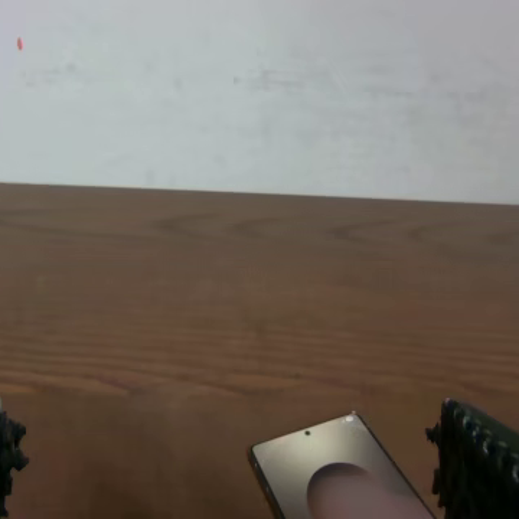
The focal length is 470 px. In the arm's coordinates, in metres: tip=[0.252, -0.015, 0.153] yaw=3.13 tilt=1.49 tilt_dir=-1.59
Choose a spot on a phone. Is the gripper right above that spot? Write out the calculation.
Phone: pixel (327, 473)
Going straight down, the gripper lands: below the picture
Offset right in the picture ~ 0.064 m
Offset up in the picture ~ 0.103 m
Picture right, in the arm's axes = (cos(yaw), sin(yaw)) = (cos(3.13), sin(3.13)) = (-1.000, 0.012)
Picture up, in the arm's axes = (-sin(yaw), cos(yaw)) = (-0.012, -1.000)
Move = offset right * picture right + offset up * picture up = 0.064 * (-1.000, 0.012) + 0.103 * (-0.012, -1.000) = (-0.065, -0.102) m
New position = tip + move = (0.252, -0.015) + (-0.065, -0.102) = (0.187, -0.117) m
Length of the move = sqrt((-0.065)**2 + (-0.102)**2) = 0.121 m
Lined up (within 0.02 m)? 0.121 >= 0.02, so no
